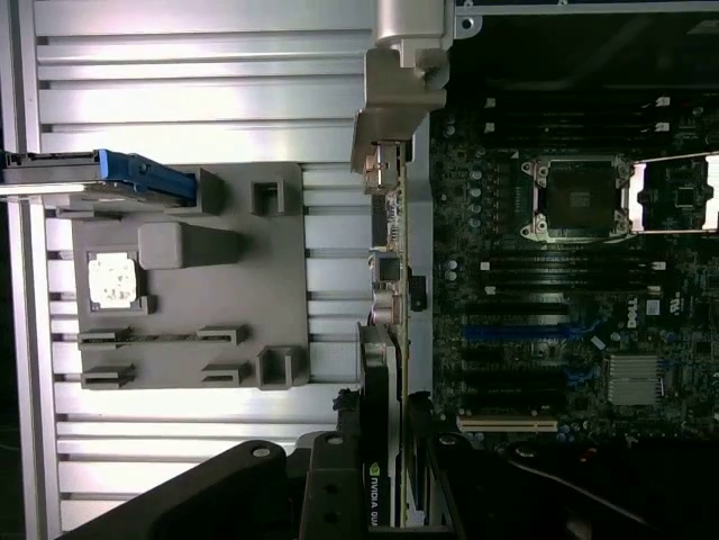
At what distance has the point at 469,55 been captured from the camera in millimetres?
305

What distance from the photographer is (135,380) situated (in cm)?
42.0

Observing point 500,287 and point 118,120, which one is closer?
point 500,287

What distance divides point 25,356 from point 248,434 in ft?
0.77

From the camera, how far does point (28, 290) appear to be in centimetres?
42.5

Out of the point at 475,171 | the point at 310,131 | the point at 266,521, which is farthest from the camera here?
the point at 310,131

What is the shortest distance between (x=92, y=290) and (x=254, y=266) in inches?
5.83

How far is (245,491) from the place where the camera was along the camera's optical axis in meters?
0.09

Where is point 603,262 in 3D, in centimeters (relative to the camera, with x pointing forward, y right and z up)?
(38.5, 21.5, 1.1)

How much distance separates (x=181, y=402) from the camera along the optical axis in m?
0.43

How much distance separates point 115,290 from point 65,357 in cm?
9.7

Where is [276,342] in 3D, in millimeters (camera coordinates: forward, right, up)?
(415, -76, -63)

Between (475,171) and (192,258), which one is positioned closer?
(192,258)

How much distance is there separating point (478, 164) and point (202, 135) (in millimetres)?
252

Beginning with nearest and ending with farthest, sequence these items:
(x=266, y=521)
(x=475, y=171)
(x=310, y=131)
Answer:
(x=266, y=521) → (x=475, y=171) → (x=310, y=131)

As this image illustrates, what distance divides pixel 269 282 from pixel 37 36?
318 millimetres

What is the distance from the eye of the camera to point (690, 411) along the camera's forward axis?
15.49 inches

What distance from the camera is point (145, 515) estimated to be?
0.08 m

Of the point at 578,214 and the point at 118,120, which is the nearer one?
the point at 578,214

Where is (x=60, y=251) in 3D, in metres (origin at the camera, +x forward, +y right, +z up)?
(0.425, -0.290, 0.023)

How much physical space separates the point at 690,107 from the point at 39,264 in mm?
609

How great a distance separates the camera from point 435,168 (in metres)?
0.39

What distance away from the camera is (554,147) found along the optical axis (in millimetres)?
380
